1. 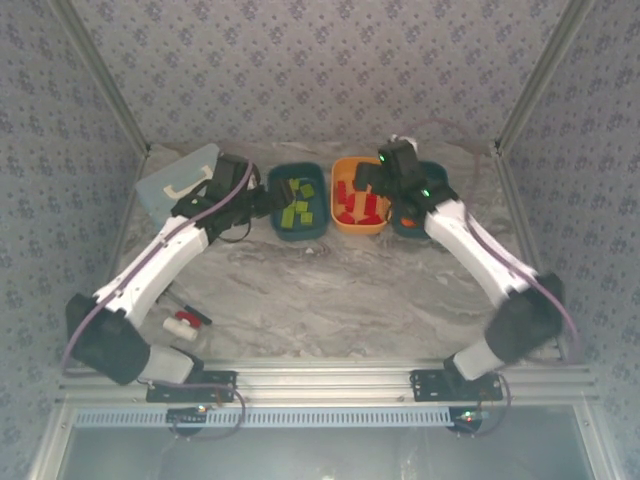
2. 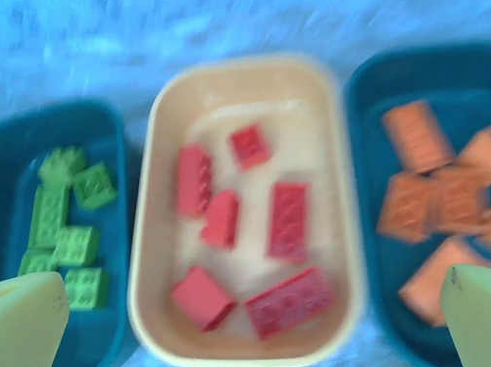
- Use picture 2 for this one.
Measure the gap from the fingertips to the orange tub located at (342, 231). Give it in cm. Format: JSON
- {"result_cm": 19.4}
